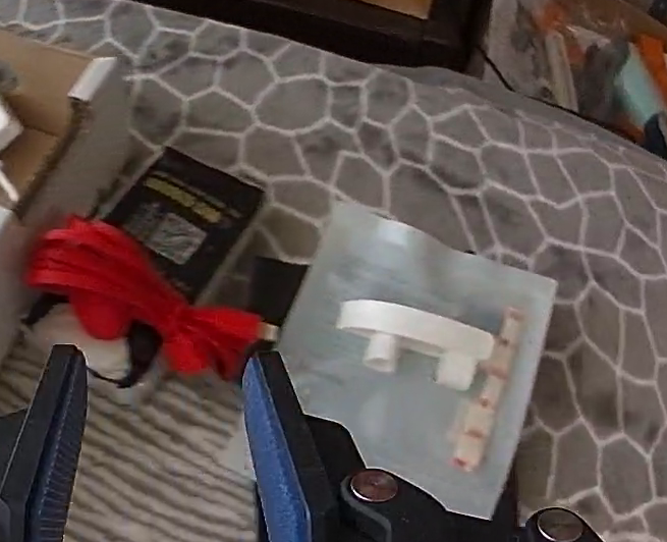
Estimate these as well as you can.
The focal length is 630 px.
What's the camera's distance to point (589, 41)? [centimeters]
Approximately 63.3 cm
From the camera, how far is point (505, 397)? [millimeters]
Approximately 237 mm
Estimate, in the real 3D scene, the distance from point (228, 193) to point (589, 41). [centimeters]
Approximately 55.6 cm
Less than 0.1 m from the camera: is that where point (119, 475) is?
Nope
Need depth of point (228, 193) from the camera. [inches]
Approximately 9.9 in
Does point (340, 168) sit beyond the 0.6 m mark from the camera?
Nope
